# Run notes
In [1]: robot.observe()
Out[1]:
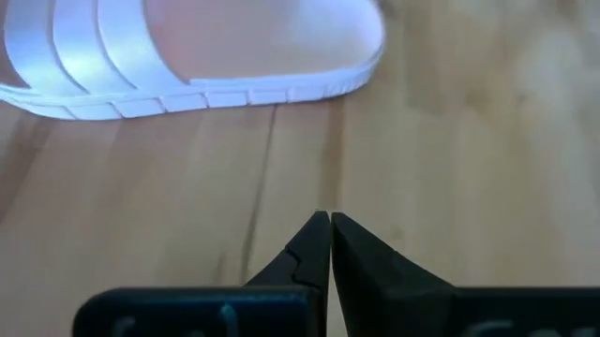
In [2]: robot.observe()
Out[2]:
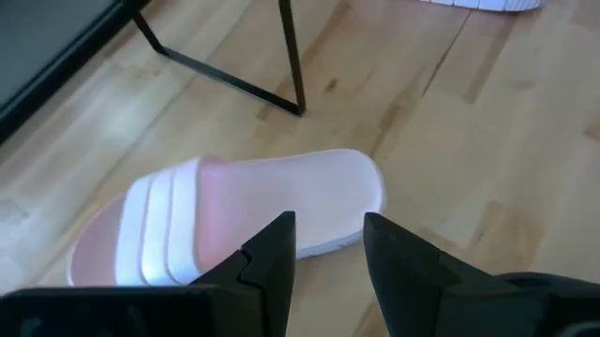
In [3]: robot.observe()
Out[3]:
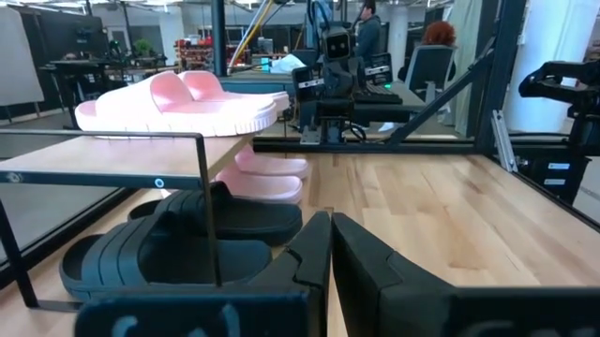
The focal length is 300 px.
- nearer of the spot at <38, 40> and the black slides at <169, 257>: the black slides at <169, 257>
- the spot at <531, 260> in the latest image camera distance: 0.389 m
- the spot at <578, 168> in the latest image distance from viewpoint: 0.736 m
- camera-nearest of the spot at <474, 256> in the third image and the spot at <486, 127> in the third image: the spot at <474, 256> in the third image
